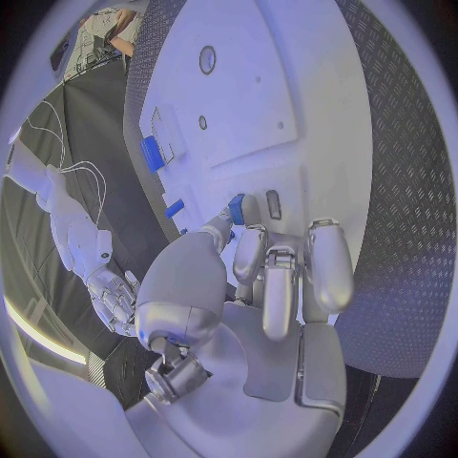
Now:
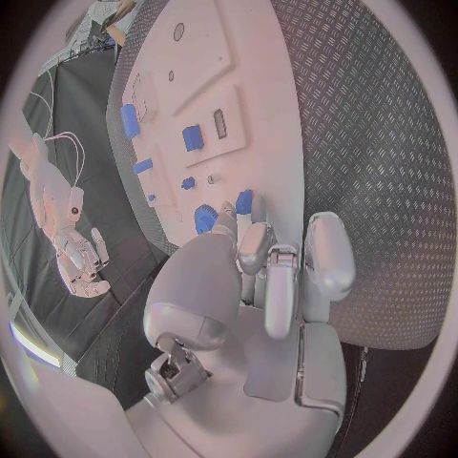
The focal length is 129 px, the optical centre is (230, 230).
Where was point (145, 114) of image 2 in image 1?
[172, 158]
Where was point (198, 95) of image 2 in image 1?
[244, 157]
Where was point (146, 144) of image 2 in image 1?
[174, 181]
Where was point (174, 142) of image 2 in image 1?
[211, 194]
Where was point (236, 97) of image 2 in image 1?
[299, 184]
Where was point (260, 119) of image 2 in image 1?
[321, 210]
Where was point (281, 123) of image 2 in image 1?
[344, 221]
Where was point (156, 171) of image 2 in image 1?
[189, 213]
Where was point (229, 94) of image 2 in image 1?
[290, 177]
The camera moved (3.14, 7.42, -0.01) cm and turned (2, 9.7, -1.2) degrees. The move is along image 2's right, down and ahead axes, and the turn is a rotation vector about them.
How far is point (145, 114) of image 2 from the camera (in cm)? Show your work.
In image 1: (172, 158)
Lens distortion: too large to triangulate
Estimated depth: about 15.1 cm
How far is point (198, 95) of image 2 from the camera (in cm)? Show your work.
In image 1: (244, 157)
Lens distortion: too large to triangulate
Estimated depth: about 11.6 cm
